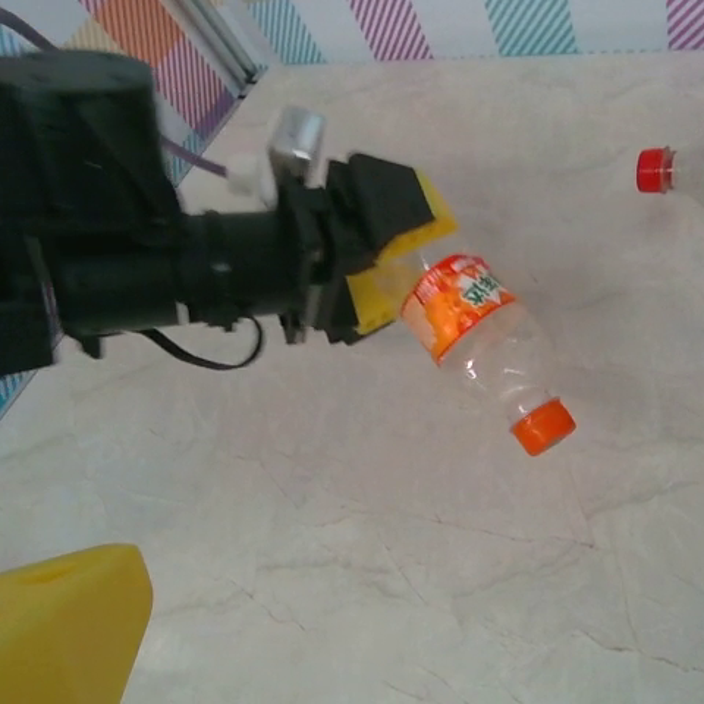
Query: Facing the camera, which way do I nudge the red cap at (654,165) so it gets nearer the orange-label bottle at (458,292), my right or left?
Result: right
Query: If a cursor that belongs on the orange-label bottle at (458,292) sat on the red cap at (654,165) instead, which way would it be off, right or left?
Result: right
